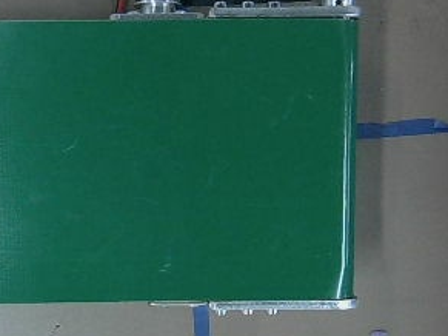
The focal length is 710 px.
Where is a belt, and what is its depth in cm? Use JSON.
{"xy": [5, 157], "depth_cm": 37.5}
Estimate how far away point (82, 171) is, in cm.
37.7
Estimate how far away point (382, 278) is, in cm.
45.7
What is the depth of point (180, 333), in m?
0.46
